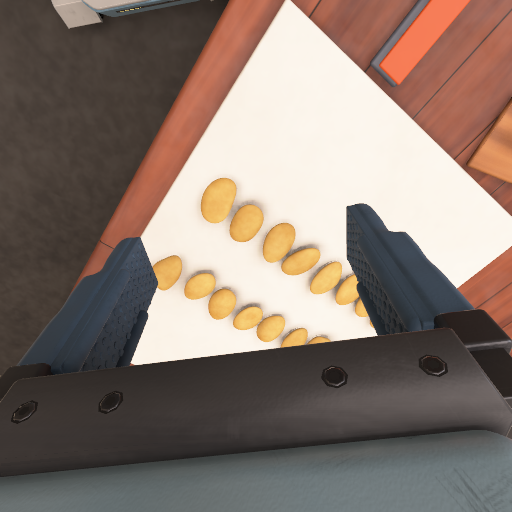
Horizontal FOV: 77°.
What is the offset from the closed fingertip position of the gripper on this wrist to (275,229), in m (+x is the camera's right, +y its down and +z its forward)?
(0.037, -0.040, 0.378)

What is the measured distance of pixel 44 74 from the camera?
1.105 meters

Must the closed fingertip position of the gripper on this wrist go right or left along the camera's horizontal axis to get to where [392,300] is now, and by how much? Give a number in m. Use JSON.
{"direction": "right", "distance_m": 0.044}

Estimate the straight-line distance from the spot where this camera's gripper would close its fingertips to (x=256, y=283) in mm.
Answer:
451

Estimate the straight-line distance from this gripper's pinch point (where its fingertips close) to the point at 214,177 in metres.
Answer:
0.363

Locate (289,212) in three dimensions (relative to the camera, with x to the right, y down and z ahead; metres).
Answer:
(0.055, -0.072, 0.526)

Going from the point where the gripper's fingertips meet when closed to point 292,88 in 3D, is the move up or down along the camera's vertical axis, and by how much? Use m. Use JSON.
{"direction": "up", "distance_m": 0.222}

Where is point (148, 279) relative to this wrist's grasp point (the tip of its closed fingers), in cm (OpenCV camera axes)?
(-4.6, 1.5, -0.3)

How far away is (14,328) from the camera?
1712mm

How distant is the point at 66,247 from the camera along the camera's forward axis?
1.463 m

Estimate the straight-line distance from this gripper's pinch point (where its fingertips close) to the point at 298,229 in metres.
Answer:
0.400

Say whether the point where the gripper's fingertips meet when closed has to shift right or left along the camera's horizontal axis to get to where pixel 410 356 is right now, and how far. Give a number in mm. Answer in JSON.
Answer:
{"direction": "right", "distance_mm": 34}

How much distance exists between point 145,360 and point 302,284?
387 mm

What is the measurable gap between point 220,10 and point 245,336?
1.027 metres

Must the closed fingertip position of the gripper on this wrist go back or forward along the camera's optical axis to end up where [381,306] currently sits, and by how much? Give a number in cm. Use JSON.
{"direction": "back", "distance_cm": 4.2}

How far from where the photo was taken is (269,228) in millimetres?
541

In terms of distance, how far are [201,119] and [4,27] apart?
108.3 cm

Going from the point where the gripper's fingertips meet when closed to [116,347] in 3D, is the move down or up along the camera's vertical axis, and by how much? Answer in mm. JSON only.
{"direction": "down", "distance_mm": 37}

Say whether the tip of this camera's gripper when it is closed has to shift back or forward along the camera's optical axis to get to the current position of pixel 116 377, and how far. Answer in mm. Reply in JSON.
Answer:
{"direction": "back", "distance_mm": 87}

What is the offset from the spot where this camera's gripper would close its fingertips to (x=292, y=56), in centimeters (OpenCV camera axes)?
(5.2, -25.3, 25.8)
